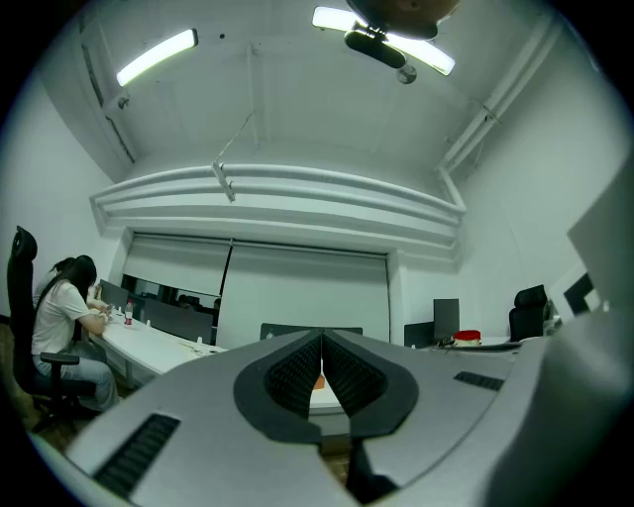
In terms of distance from the camera, by what margin does the spot at pixel column 234, row 153 exceed the spot at pixel column 221, row 283?
1) 0.5 feet 2) 1.1 feet
Answer:
2
what depth is the spot at pixel column 390, row 280 at
1) 10.0 feet 2) 2.7 feet 3) 19.1 feet 4) 5.2 feet
Answer:
4
What depth does the camera see the spot at pixel column 260, row 318 at?
1) 4.4 feet 2) 13.6 feet 3) 7.7 feet 4) 2.5 feet
Answer:
1
What's the z-distance of the spot at pixel column 210, row 297 from the camera?
1) 1.1 feet 2) 9.1 feet 3) 2.2 feet 4) 4.5 feet
Answer:
4
Less than 7 feet from the camera: is that where the spot at pixel column 293, row 269 is?
1) No 2) Yes
Answer:
2
Let me know whether the spot at pixel column 182, row 279 is farther from the camera than 9 feet.
1) No 2) Yes
Answer:
1
Not the pixel distance, the real one: how far is the spot at pixel column 182, row 279 from the spot at pixel column 221, row 283?
1) 1.7 feet 2) 1.2 feet 3) 0.9 feet 4) 2.5 feet
Answer:
1
